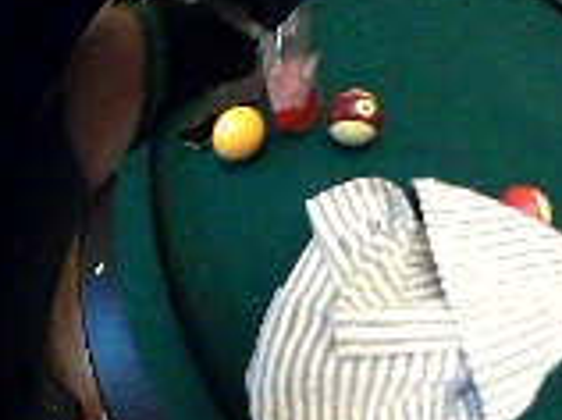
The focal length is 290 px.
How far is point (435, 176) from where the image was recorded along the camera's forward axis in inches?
11.12

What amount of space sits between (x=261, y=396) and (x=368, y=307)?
11.4 centimetres

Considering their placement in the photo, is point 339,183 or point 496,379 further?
point 339,183

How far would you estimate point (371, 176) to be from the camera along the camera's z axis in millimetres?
298

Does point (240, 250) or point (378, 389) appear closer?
point (378, 389)

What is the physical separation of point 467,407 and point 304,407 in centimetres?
13.6

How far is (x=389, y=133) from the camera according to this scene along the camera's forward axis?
1.071 ft

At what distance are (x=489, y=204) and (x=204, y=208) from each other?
28.7 cm

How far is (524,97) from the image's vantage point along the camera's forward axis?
1.107 ft

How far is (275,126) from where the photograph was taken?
0.37 meters

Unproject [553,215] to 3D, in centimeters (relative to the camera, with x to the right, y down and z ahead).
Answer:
(29.3, -1.3, 22.6)

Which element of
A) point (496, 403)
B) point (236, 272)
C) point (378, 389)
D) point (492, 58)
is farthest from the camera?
point (492, 58)

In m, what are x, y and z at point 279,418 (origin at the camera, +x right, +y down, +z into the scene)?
(-0.018, 0.151, 0.193)

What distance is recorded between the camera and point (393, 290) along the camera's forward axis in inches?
7.88

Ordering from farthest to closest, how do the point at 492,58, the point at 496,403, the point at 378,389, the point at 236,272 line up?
the point at 492,58 → the point at 236,272 → the point at 378,389 → the point at 496,403

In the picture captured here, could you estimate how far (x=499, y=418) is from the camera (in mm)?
110

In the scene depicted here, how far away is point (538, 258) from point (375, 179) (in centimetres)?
16.1

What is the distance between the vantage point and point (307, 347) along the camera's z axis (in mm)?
212

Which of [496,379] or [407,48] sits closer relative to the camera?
[496,379]

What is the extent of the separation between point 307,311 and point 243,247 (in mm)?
96

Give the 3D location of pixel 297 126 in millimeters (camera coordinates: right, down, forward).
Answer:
(10, -92, 334)

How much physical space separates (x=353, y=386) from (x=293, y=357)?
0.171 ft

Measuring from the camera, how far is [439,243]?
0.20 meters
